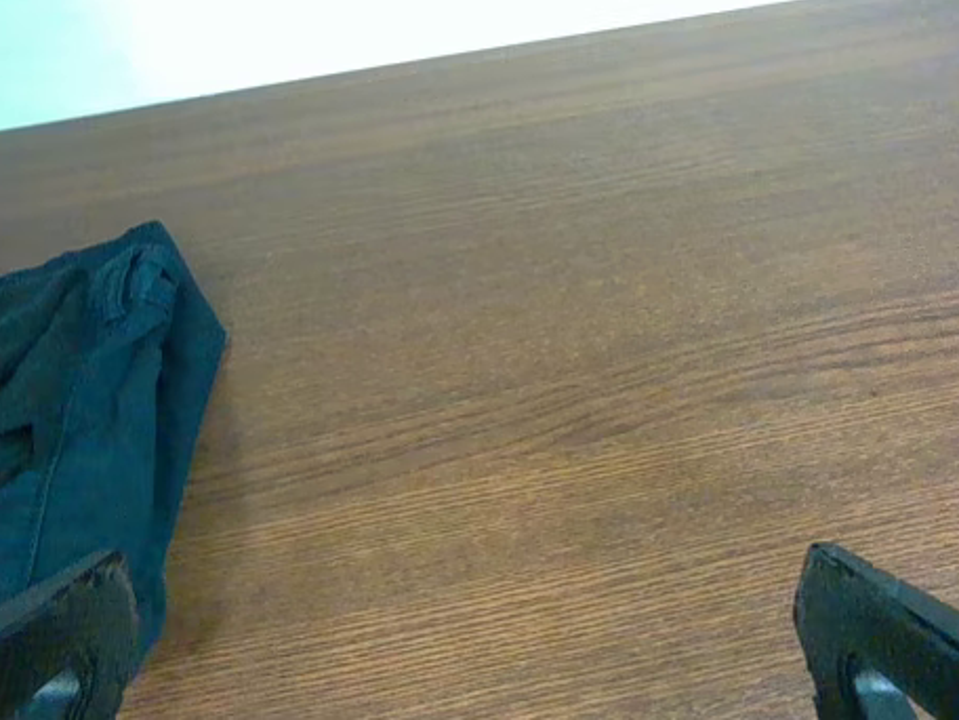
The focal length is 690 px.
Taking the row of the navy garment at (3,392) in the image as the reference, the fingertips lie below it.
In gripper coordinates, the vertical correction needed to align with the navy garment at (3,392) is 5.6 cm down.
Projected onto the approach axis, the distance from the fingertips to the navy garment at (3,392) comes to 14.7 cm.
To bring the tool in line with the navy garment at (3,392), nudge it left.
